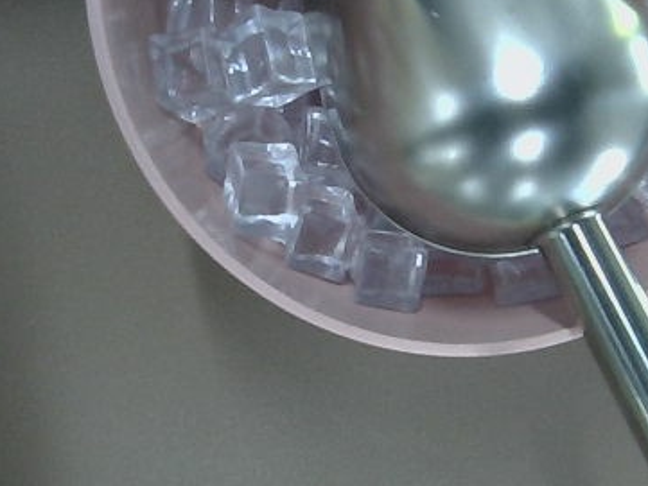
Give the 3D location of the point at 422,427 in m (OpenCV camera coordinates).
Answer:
(0.039, 0.072, 0.323)

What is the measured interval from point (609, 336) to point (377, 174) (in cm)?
7.5

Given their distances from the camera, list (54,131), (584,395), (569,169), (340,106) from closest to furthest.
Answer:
(569,169) < (340,106) < (54,131) < (584,395)

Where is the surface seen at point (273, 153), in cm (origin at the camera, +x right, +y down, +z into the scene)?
(-1.5, -2.7, 25.0)

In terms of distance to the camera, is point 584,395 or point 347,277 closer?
point 347,277

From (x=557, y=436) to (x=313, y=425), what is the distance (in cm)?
9.7

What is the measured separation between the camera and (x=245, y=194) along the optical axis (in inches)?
9.75

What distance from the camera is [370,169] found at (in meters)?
0.233

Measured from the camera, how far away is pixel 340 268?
0.256 m

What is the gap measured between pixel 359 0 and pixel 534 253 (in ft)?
0.293

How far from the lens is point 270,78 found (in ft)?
0.813

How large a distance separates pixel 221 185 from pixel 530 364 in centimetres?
14.9

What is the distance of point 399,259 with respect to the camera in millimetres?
246

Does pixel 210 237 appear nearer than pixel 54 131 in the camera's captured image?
Yes

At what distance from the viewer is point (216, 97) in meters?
0.255

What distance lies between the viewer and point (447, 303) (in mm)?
257

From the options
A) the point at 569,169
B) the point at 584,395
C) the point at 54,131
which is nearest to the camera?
the point at 569,169

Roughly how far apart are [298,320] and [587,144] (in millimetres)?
140

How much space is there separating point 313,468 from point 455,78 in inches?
6.64

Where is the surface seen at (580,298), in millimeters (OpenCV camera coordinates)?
(66, 14, 215)

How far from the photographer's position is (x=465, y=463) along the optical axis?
32.5 cm

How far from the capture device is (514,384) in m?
0.326

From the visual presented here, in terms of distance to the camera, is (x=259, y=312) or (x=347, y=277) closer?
(x=347, y=277)
